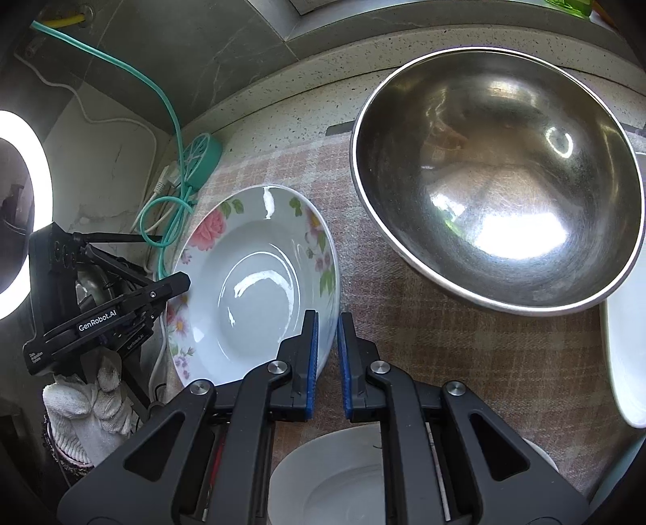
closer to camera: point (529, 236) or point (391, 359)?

Between point (391, 359) and point (529, 236), the nearer to the camera turns out to be point (529, 236).

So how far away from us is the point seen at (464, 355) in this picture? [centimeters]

The estimated depth of the point seen at (464, 355) from the camera is 11.6 centimetres.

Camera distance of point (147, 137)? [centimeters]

From the lens, point (147, 137) is about 38.9 centimetres away.

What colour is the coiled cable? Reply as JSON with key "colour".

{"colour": "teal"}

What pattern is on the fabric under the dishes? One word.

Plaid

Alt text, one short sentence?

A robot gripper reaches toward a floral dish beside a shiny metal bowl.

